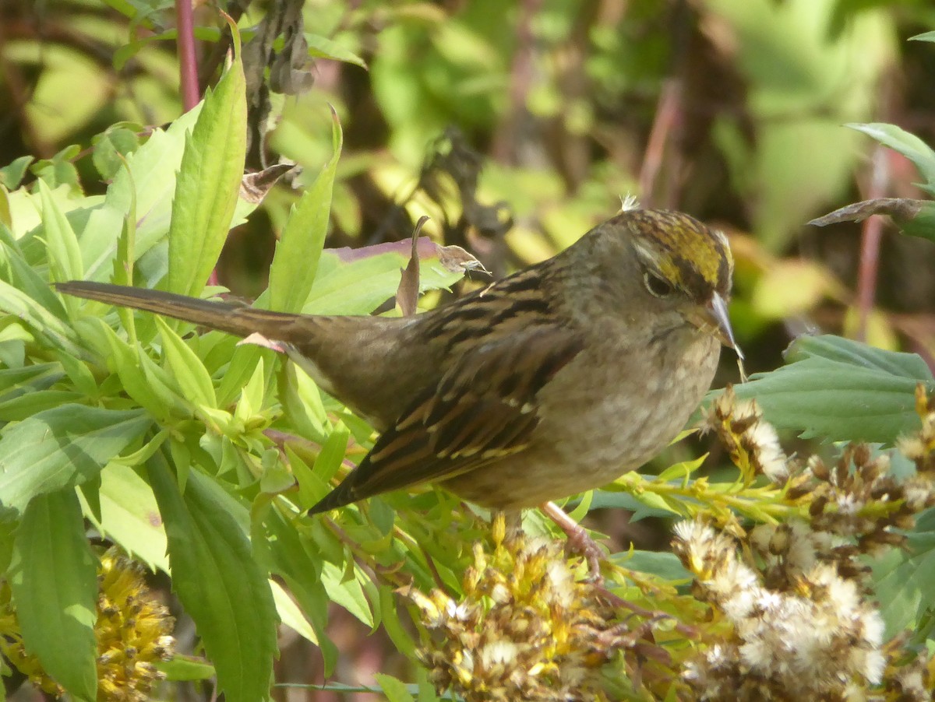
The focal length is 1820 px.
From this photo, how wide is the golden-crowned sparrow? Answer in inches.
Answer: 2.2 inches or so.
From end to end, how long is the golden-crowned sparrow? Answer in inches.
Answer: Approximately 6.4 inches.
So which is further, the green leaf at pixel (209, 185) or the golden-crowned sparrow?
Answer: The golden-crowned sparrow is farther.
